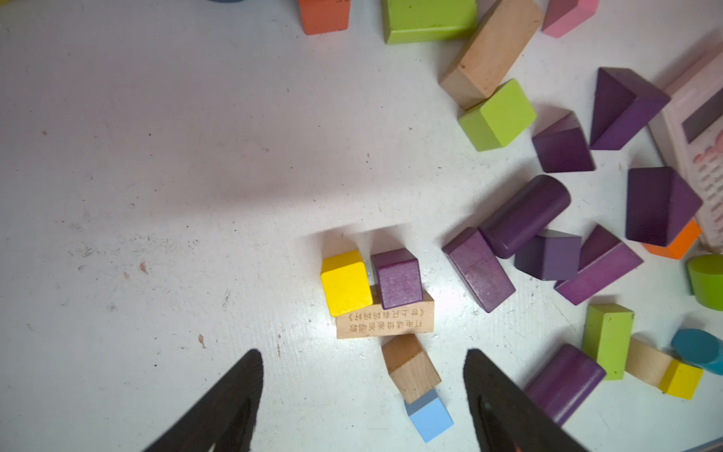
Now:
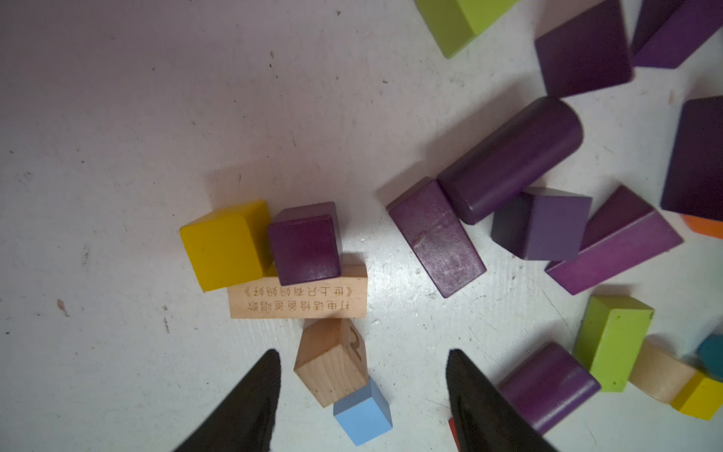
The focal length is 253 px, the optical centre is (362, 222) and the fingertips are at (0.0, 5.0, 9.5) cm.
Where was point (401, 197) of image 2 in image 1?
[453, 242]
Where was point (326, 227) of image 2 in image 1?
[415, 265]
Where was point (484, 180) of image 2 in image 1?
[512, 229]
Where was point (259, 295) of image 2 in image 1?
[358, 319]
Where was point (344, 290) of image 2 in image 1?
[418, 311]
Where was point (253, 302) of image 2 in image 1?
[354, 325]
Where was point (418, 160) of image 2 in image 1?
[462, 216]
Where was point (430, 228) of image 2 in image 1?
[476, 263]
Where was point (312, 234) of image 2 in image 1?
[406, 270]
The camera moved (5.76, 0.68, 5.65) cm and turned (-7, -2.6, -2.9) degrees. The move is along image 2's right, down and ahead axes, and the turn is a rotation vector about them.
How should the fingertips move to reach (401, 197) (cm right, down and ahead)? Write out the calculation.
Match in image 1: (453, 242)
Lens distortion: small
With the camera's turn undone = (453, 242) rotated by (7, 2.6, 2.9) degrees = (466, 216)
Shift in x = 466 - 401 = 65 px
Pixels from centre = 466 - 362 = 104 px
Depth = (focal length * move right - pixels from centre * move ahead) / shift = (253 * 5.76 - 104 * 5.65) / 65 = (1457.28 - 587.6) / 65 = 869.68 / 65 = 13.4 cm
Right of the camera = (x - centre x) * depth / focal length = (401 - 362) * 13.4 / 253 = 2.1 cm
Down from the camera = (y - centre y) * depth / focal length = (197 - 222) * 13.4 / 253 = -1.3 cm
Offset = (right, down, depth) - fingertips = (2.1, -1.3, 13.4) - (0.0, 5.0, 9.5) = (2.1, -6.3, 3.9) cm
Would the fingertips close on that exact spot? no
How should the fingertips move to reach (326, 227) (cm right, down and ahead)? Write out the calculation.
Match in image 1: (415, 265)
Lens distortion: small
With the camera's turn undone = (415, 265) rotated by (7, 2.6, 2.9) degrees = (425, 237)
Shift in x = 425 - 326 = 99 px
Pixels from centre = 425 - 362 = 63 px
Depth = (focal length * move right - pixels from centre * move ahead) / shift = (253 * 5.76 - 63 * 5.65) / 99 = (1457.28 - 355.95) / 99 = 1101.33 / 99 = 11.1 cm
Right of the camera = (x - centre x) * depth / focal length = (326 - 362) * 11.1 / 253 = -1.6 cm
Down from the camera = (y - centre y) * depth / focal length = (227 - 222) * 11.1 / 253 = 0.2 cm
Offset = (right, down, depth) - fingertips = (-1.6, 0.2, 11.1) - (0.0, 5.0, 9.5) = (-1.6, -4.8, 1.6) cm
Would the fingertips close on that exact spot? no
